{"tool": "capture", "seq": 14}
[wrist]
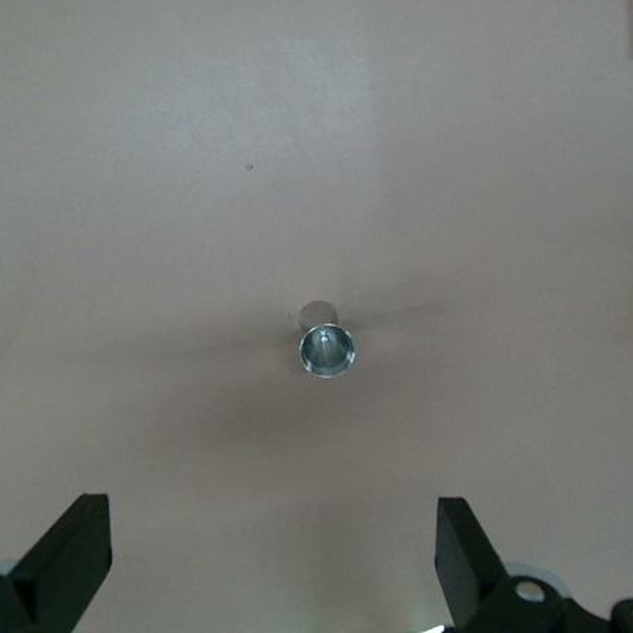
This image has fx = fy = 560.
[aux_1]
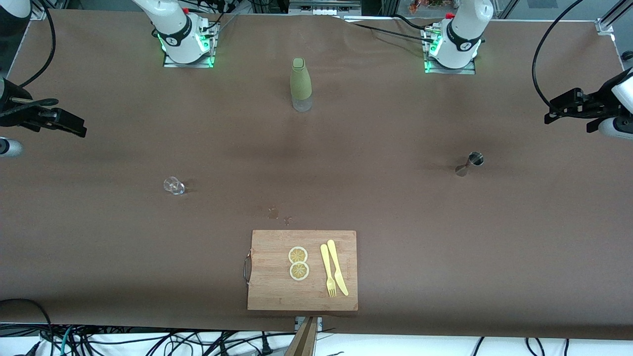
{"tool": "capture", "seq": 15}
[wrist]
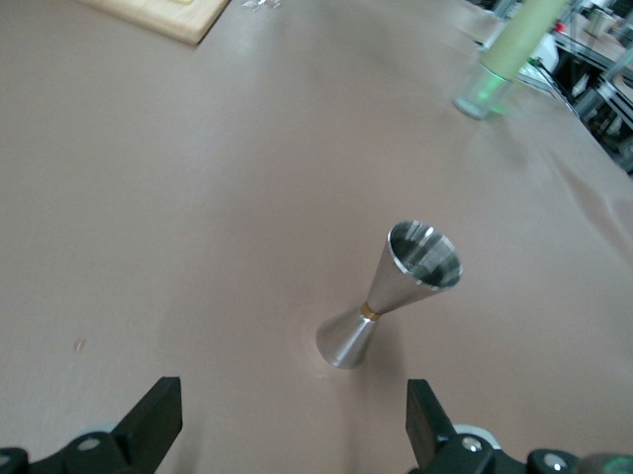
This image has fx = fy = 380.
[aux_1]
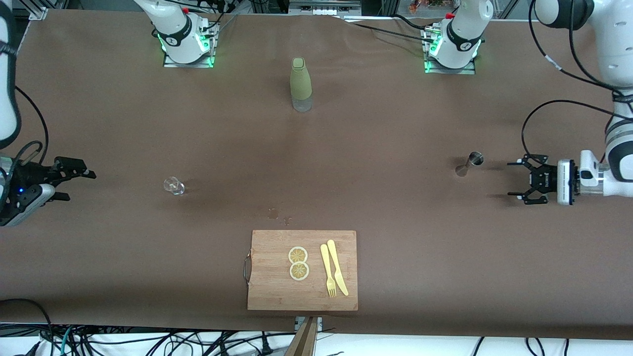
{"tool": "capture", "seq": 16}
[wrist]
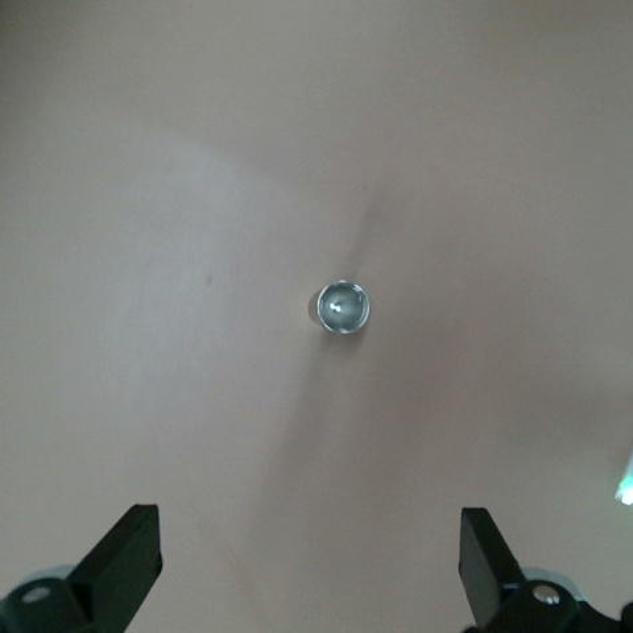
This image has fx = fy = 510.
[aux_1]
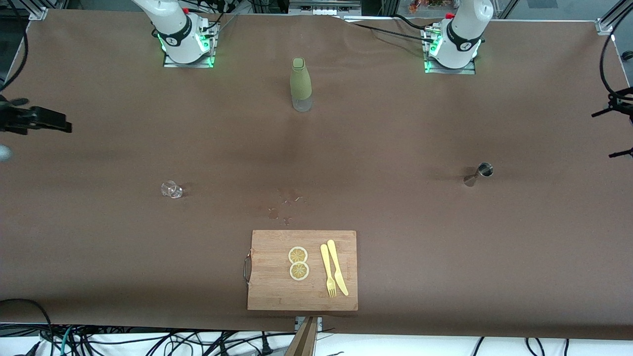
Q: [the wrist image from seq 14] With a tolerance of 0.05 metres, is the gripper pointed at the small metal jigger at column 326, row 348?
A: yes
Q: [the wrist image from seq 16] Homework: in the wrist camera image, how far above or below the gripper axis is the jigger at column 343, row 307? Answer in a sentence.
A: Shift 0.042 metres up to line up.
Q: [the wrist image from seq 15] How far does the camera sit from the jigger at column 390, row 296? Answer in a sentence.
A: The camera is 0.226 metres from the jigger at column 390, row 296.
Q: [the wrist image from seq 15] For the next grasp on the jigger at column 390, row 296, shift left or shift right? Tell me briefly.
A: right
